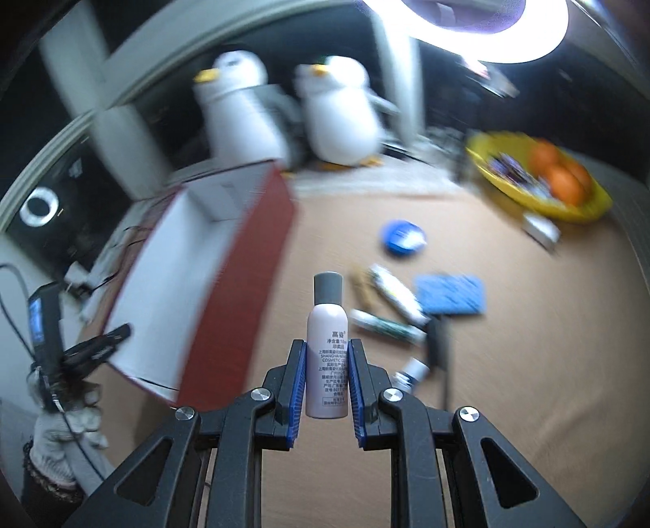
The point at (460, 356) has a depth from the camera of 21.9 centimetres.
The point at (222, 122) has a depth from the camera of 34.9 centimetres.
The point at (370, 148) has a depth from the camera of 38.2 centimetres.
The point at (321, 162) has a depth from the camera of 45.5 centimetres.
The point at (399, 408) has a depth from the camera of 7.0 centimetres.
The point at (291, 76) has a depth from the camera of 36.2 centimetres.
